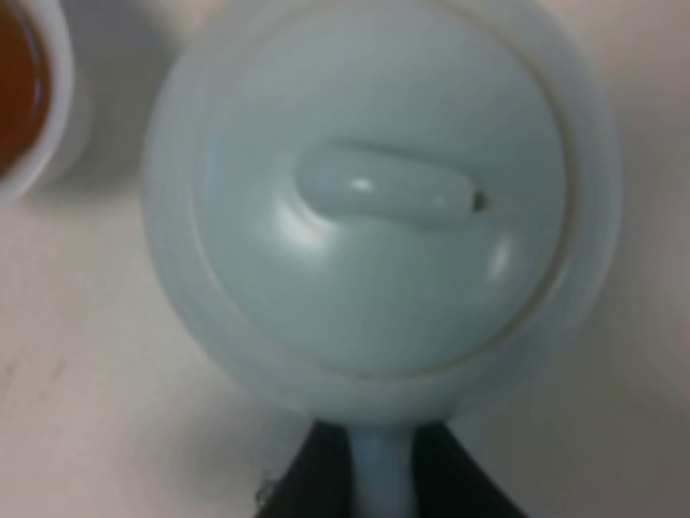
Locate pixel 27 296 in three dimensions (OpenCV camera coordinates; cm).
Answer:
(-7.6, 0.8, 15.7)

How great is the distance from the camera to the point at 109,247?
0.508ft

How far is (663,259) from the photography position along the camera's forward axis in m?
0.15

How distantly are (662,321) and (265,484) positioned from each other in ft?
0.32

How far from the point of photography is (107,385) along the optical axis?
0.511 ft

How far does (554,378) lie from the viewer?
15.1cm

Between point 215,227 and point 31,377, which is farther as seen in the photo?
point 31,377

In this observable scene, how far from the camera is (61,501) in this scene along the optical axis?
15.7 centimetres

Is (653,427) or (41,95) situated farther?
(653,427)

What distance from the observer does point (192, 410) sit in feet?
0.51

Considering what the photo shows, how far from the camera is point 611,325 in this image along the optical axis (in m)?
0.15

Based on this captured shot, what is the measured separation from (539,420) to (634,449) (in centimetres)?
2.2

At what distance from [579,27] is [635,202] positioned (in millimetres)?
41

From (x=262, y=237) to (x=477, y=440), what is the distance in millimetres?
71

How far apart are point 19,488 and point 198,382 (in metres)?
0.05

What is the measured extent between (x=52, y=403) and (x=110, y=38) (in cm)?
8.6

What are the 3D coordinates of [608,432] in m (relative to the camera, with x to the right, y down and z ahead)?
(0.059, 0.039, 0.151)

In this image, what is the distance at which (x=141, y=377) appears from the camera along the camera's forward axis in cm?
15.5

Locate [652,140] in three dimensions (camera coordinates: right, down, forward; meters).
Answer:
(0.068, -0.027, 0.149)

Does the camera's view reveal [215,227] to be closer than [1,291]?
Yes

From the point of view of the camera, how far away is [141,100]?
0.15 meters
